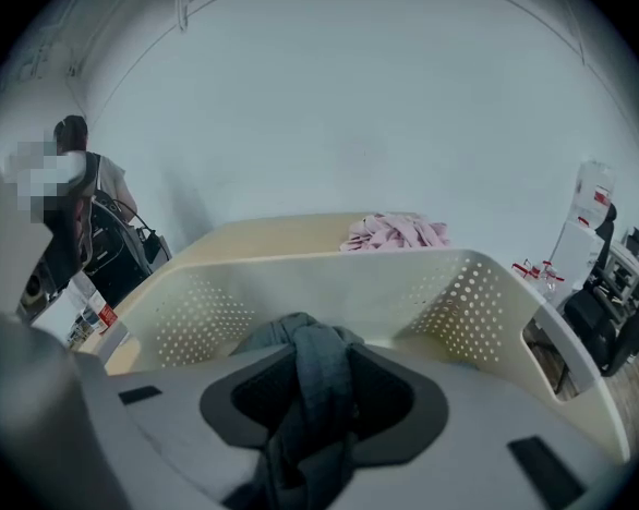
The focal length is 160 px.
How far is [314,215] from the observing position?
822 mm

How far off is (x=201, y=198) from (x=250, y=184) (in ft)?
1.257

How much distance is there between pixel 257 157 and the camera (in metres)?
0.734

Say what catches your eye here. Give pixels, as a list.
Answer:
- cloth (313, 384)

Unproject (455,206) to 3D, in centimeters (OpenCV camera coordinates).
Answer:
(69.5, -25.5, 69.0)

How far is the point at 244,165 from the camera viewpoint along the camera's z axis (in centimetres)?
75.9

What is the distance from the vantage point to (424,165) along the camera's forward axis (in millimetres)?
634

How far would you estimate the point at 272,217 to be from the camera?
0.883 m

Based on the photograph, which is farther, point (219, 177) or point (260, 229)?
point (219, 177)

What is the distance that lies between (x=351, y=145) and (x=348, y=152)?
0.107 ft

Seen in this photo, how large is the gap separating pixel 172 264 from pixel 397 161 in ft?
3.386

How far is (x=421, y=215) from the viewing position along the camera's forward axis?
0.747m

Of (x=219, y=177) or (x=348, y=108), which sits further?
(x=219, y=177)

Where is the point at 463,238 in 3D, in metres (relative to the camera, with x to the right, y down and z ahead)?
(0.814, -0.102, 0.753)

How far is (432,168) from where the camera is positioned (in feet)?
2.079

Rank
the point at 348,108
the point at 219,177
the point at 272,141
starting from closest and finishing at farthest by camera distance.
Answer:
the point at 348,108 → the point at 272,141 → the point at 219,177

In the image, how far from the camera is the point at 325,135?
648mm

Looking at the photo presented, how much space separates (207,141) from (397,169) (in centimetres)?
99.4
